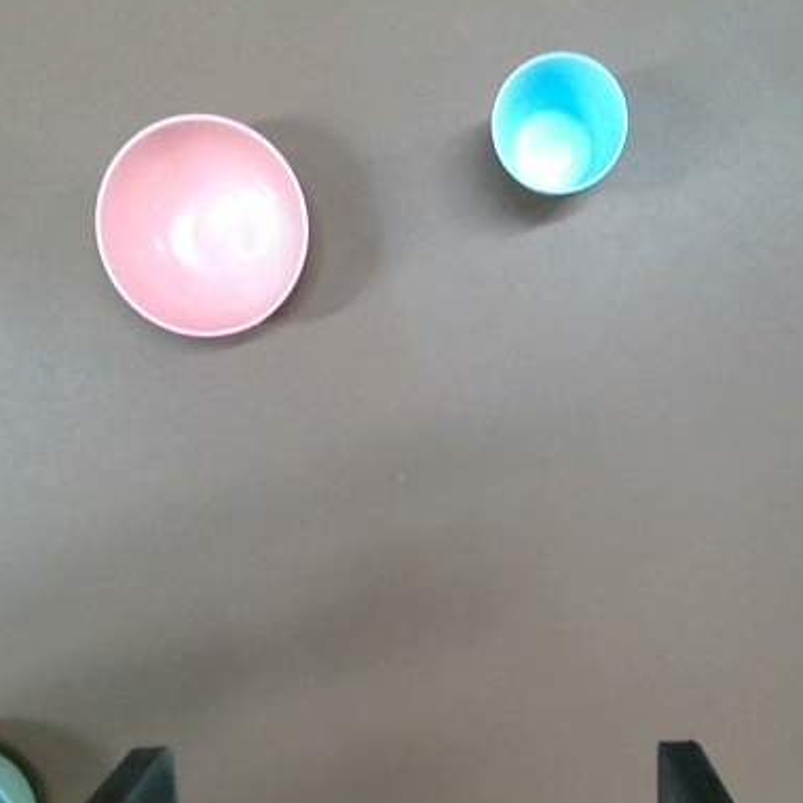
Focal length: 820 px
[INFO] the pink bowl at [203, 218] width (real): 13.4 cm
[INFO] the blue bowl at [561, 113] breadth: 8.2 cm
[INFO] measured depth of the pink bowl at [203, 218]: 54.9 cm
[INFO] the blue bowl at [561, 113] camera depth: 52.9 cm
